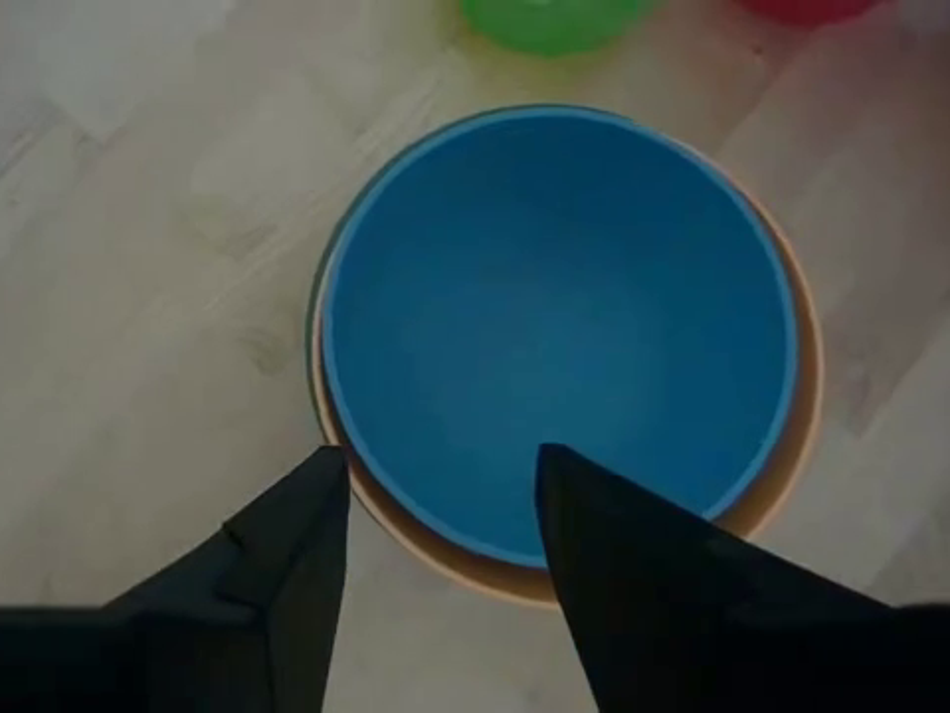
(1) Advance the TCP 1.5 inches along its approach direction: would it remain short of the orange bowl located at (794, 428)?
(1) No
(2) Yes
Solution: 2
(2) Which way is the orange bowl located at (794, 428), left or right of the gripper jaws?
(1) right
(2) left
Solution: 1
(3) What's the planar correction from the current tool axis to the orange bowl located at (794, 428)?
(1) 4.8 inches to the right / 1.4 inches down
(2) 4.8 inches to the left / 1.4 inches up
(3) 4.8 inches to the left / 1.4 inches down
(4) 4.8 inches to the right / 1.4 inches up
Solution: 1
